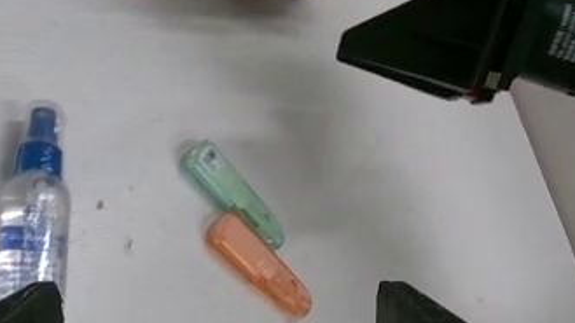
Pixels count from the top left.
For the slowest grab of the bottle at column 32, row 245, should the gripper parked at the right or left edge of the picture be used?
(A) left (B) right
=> B
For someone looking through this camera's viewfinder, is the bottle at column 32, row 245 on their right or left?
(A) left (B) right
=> A
